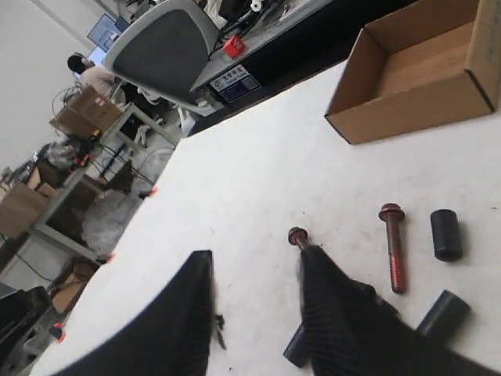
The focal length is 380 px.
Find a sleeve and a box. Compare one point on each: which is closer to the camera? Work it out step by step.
Sleeve: pixel (445, 234), depth ≈ 28.1 cm
Box: pixel (407, 101), depth ≈ 37.4 cm
Compare the depths: 28.1 < 37.4
Closer: sleeve
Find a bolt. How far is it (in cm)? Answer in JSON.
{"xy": [392, 247], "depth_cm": 31.5}
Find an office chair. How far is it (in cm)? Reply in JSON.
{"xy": [160, 47], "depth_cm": 116.7}
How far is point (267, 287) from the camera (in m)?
0.413
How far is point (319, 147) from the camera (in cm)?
53.8
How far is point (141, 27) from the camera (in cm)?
113.3
